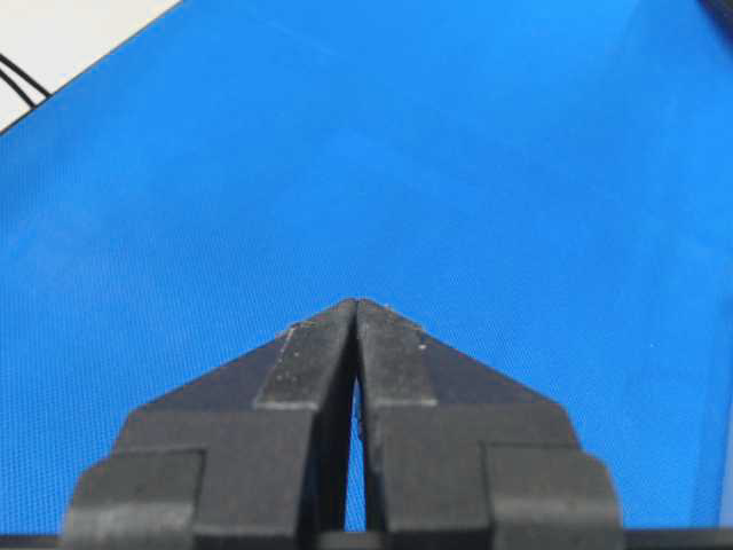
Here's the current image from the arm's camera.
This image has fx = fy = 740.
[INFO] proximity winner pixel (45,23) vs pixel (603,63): pixel (45,23)
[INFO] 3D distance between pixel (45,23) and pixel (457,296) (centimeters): 23.1
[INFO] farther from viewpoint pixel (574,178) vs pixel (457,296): pixel (574,178)
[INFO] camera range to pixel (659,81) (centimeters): 43.0
